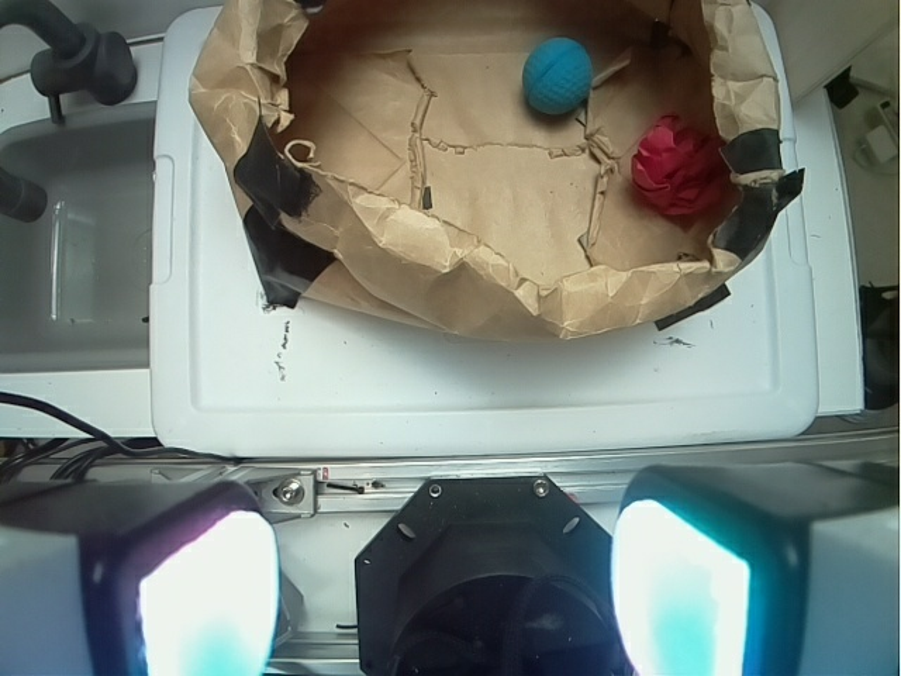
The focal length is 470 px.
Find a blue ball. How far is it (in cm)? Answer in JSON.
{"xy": [559, 73], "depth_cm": 25.9}
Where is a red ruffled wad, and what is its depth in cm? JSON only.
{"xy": [683, 168], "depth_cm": 25.3}
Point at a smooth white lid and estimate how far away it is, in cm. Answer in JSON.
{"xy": [493, 382], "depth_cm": 27.7}
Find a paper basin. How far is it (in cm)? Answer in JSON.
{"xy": [424, 240], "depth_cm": 18.1}
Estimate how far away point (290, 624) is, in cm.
26.7
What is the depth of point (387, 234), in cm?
18.1
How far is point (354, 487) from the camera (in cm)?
27.4
